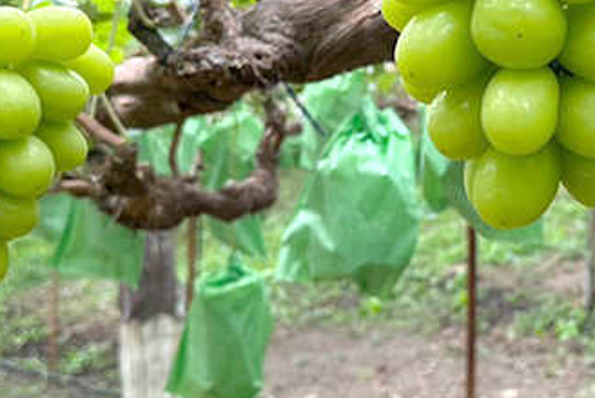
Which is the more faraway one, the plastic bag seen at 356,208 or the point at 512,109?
The plastic bag seen at 356,208.

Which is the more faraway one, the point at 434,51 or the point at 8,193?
The point at 8,193.

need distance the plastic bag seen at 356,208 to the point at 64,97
Approx. 1187 millimeters.

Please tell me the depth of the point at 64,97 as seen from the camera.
Approx. 547 millimeters.

